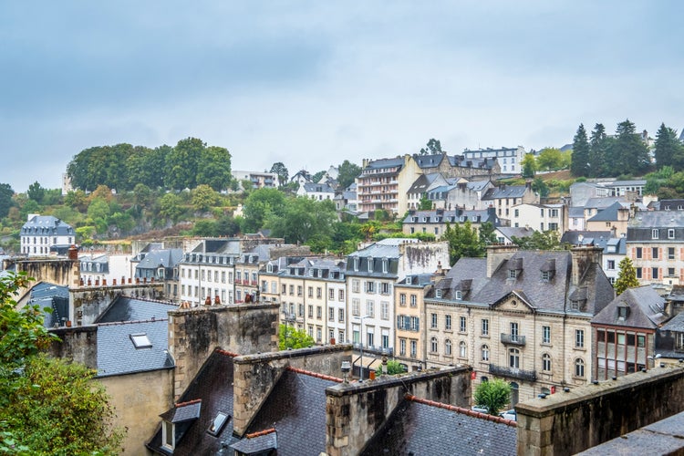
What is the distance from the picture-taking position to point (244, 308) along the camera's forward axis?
19.6 metres

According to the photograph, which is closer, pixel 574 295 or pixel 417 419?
pixel 417 419

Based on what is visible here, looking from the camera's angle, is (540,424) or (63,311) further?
(63,311)

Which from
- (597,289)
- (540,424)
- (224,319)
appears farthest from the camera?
(597,289)

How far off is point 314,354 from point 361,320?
131 feet

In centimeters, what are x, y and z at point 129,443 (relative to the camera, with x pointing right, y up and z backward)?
(-583, -590, -1798)

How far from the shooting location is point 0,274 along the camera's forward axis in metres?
39.2

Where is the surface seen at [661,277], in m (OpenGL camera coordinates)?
(30.92, -4.81, -63.59)

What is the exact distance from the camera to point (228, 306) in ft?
63.5

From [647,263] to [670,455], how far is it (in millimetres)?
64372

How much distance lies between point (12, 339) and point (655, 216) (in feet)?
212

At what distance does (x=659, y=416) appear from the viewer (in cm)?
1141

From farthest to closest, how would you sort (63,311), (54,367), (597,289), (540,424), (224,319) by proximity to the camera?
(597,289), (63,311), (224,319), (54,367), (540,424)

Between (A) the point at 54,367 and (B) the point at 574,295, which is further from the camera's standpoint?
(B) the point at 574,295

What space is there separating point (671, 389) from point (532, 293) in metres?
36.2

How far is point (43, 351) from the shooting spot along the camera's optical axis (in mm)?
17125

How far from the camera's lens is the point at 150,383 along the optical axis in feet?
60.1

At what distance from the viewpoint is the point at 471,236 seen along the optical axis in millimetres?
71312

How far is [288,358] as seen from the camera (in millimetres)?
16734

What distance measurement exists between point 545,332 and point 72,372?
36718 millimetres

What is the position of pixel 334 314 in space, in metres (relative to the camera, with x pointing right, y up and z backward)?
(-0.72, -8.01, -61.12)

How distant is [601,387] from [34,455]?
29.2ft

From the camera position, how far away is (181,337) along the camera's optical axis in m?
18.6
